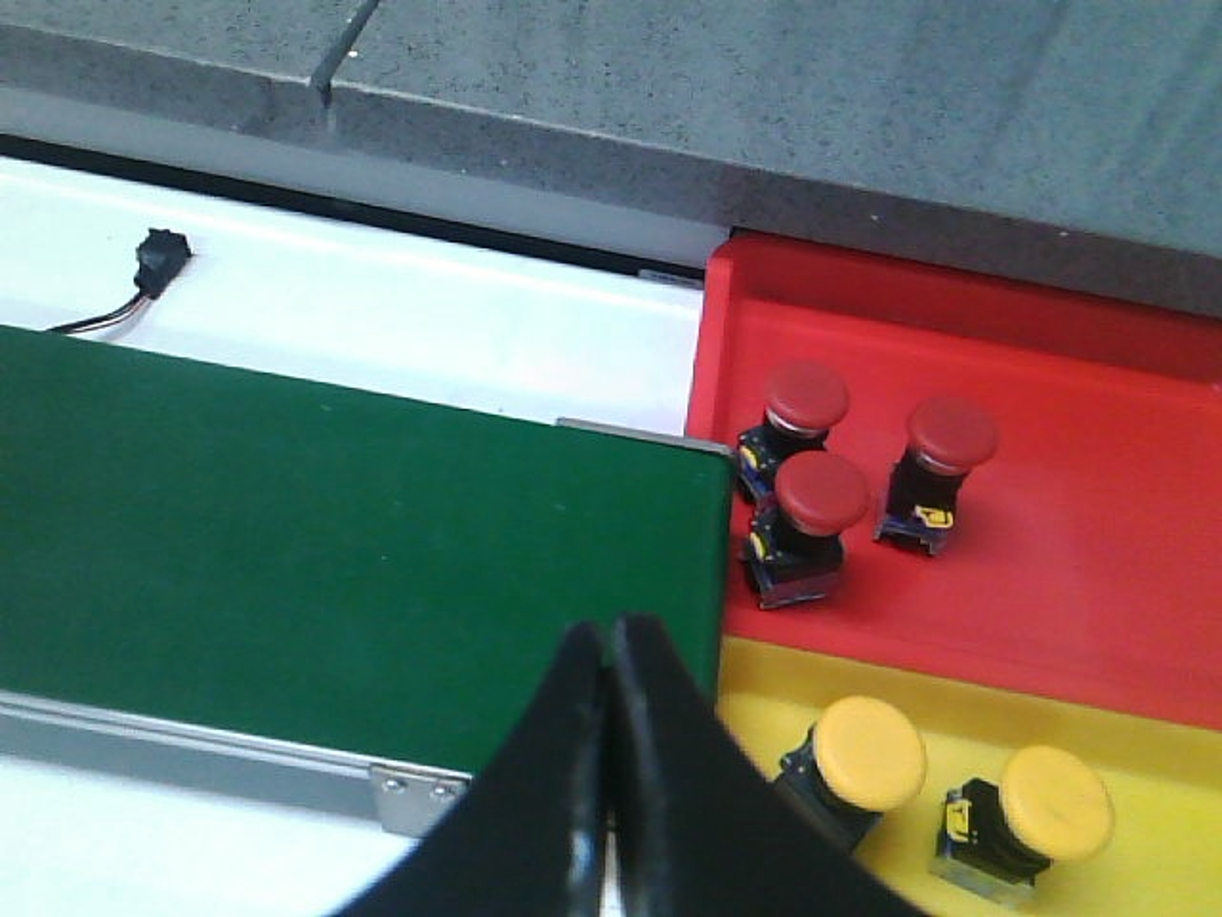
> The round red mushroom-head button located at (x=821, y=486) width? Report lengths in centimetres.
Just about 3.6 cm.
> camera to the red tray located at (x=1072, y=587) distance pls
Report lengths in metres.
The depth is 0.449 m.
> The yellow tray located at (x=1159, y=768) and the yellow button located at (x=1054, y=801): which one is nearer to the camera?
I'd say the yellow button.
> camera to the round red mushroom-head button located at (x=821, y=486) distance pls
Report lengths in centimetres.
Its depth is about 37.6 cm.
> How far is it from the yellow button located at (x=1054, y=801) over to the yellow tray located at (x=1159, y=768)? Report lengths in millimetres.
approx 116 mm
